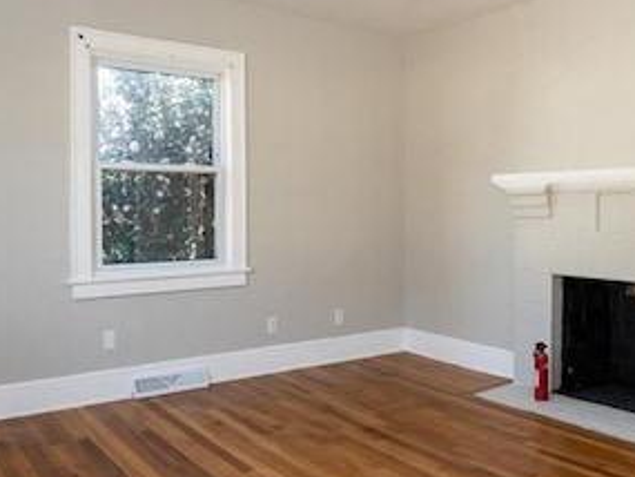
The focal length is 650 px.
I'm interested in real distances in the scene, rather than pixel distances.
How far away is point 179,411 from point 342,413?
0.98 metres

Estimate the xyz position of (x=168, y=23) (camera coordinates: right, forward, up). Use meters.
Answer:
(-0.95, 4.48, 1.43)

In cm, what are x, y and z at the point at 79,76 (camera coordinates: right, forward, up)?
(-142, 423, 99)

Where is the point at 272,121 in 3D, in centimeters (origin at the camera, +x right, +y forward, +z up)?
(-30, 489, 87)

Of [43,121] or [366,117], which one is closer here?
[43,121]

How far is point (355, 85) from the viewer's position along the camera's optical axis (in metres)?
5.24

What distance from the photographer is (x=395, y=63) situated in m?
5.45

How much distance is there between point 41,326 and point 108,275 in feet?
1.53

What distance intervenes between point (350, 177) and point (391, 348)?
1.47m

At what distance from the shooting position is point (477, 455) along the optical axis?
10.2ft

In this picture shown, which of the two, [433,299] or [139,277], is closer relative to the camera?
[139,277]

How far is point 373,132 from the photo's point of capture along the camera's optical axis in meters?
5.35

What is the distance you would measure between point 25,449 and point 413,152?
3.42 m

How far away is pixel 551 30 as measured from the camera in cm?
415

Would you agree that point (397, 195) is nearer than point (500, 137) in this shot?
No

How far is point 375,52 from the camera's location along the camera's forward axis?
534 cm

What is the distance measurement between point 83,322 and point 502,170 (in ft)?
9.69

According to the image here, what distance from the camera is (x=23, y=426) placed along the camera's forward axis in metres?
3.92

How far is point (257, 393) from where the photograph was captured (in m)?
4.39

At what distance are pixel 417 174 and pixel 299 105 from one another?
1138mm

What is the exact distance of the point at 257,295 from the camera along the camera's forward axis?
487 centimetres
